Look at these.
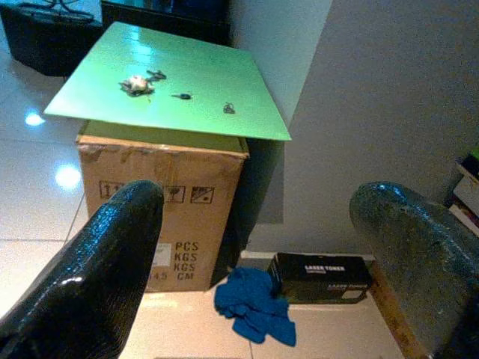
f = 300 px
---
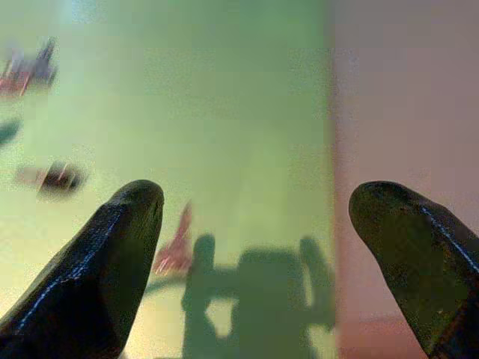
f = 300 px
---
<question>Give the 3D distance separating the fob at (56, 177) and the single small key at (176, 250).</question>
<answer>103 mm.</answer>
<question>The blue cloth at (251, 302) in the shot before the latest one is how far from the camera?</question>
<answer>883 mm.</answer>
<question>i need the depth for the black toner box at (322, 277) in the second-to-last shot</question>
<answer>912 mm.</answer>
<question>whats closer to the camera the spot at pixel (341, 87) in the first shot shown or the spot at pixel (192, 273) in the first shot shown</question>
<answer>The spot at pixel (341, 87) in the first shot shown.</answer>
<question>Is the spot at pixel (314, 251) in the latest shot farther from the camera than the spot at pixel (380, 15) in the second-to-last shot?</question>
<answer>No.</answer>
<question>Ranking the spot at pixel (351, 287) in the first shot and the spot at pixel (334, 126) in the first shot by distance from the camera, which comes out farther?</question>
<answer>The spot at pixel (351, 287) in the first shot.</answer>
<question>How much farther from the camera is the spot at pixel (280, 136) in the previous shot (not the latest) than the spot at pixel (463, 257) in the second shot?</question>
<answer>563 mm.</answer>
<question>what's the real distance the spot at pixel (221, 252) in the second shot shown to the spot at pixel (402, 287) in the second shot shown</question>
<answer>159 mm.</answer>
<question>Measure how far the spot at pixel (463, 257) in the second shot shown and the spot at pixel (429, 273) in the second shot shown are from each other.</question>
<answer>10 mm.</answer>
